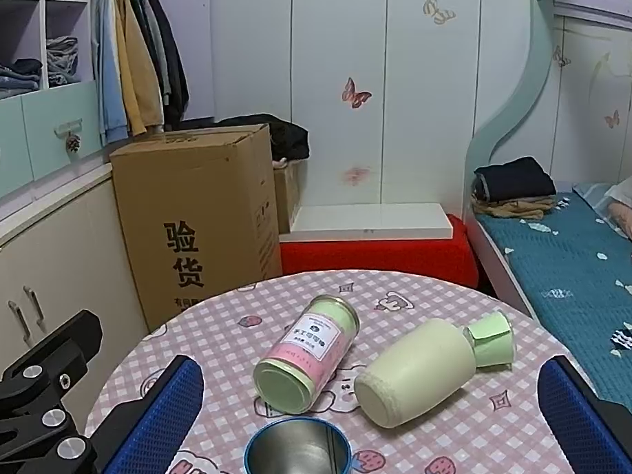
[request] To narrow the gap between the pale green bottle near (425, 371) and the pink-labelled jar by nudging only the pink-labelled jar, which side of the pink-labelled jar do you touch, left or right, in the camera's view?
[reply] left
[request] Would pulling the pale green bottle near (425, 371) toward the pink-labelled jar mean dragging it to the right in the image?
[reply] no
